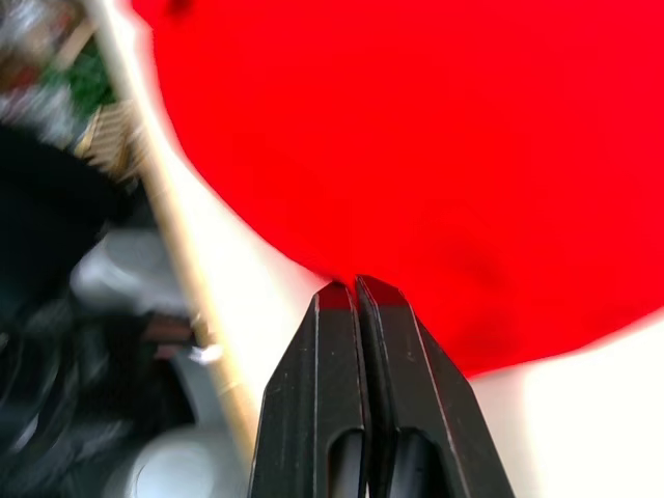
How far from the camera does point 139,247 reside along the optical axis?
420 millimetres

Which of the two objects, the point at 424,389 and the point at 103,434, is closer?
the point at 424,389

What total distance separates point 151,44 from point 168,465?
270mm

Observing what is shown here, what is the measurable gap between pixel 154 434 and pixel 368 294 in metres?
0.282

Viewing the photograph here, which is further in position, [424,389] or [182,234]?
[182,234]

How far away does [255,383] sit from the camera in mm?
152

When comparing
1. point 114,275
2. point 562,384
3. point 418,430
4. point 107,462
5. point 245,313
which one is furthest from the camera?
point 114,275

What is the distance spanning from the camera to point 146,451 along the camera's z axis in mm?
271

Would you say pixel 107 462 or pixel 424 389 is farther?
pixel 107 462

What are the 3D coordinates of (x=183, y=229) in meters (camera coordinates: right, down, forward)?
(-0.074, -0.008, 0.202)

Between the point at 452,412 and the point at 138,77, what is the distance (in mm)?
312

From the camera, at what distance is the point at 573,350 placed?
117 millimetres

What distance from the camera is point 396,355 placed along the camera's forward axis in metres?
0.065

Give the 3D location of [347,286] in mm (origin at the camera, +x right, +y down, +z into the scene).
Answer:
(3, 8, 85)

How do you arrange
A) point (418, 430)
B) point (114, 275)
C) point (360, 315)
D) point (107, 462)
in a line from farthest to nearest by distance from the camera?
point (114, 275), point (107, 462), point (360, 315), point (418, 430)

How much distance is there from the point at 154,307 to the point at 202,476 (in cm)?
19.2

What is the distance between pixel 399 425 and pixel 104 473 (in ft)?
0.946

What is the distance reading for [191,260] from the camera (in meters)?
0.192

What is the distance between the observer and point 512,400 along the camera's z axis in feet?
0.369

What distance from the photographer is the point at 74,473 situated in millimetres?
253

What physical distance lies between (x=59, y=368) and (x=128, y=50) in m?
0.239

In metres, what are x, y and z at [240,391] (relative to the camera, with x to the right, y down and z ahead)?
(-0.035, 0.055, 0.154)

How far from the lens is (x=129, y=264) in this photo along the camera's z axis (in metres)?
0.406
